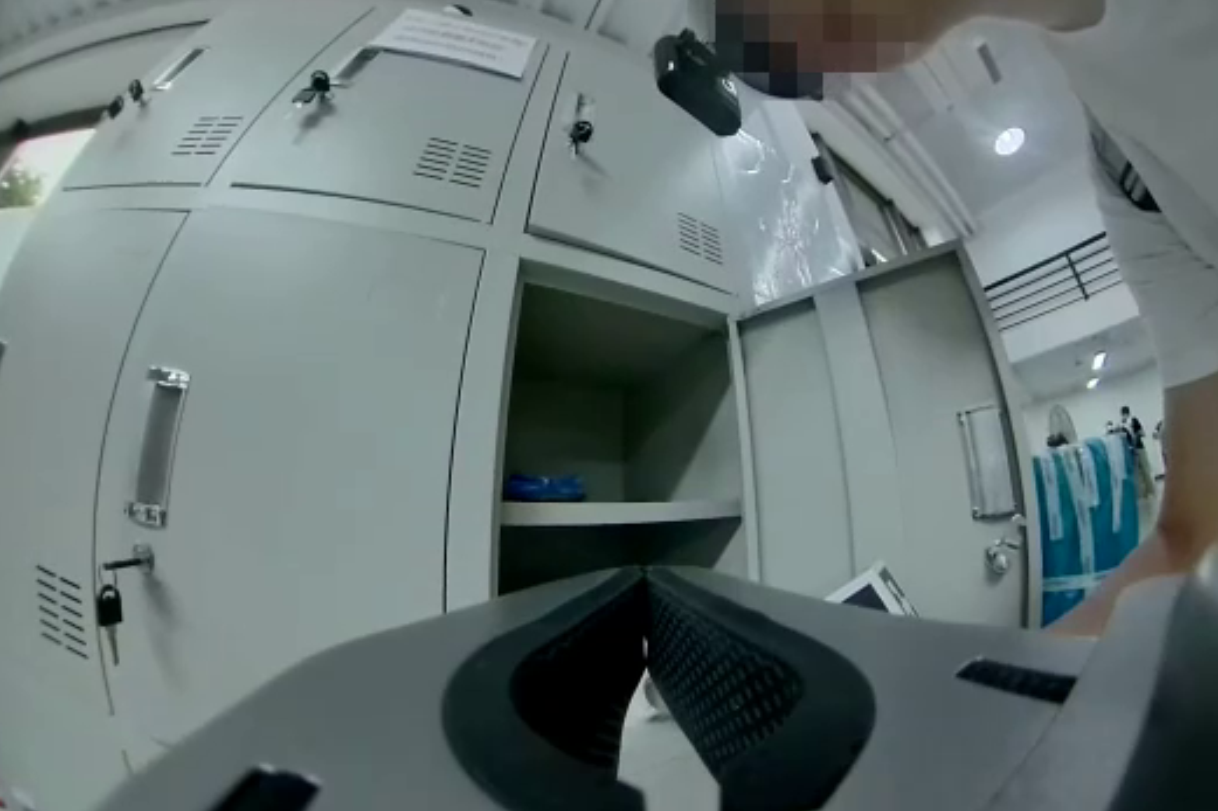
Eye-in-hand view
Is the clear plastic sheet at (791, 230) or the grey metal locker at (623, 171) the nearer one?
grey metal locker
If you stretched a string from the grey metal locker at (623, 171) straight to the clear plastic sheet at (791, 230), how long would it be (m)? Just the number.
0.433
